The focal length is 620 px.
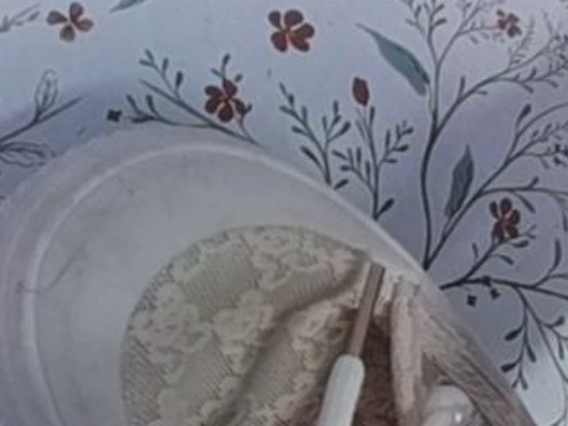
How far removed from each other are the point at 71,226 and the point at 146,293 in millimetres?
17

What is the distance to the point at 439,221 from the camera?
0.19m

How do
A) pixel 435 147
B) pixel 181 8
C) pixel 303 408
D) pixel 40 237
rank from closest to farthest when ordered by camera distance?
pixel 40 237 < pixel 303 408 < pixel 181 8 < pixel 435 147

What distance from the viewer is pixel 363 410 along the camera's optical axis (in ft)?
0.36

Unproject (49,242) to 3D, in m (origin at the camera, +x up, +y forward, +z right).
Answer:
(-0.005, 0.093, -0.037)

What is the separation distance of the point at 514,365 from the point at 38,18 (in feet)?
0.59

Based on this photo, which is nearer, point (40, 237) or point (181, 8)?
point (40, 237)

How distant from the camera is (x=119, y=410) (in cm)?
9.2

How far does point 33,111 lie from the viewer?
149mm

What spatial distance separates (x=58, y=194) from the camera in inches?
3.89

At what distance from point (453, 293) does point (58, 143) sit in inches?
4.87

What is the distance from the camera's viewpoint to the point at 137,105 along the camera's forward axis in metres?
0.16

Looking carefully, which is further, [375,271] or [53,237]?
[375,271]

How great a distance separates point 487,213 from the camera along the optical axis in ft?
0.66

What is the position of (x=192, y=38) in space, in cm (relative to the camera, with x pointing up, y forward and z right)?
(5.1, 17.4, -2.6)

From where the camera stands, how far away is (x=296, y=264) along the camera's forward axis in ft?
0.38

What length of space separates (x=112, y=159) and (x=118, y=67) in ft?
0.22
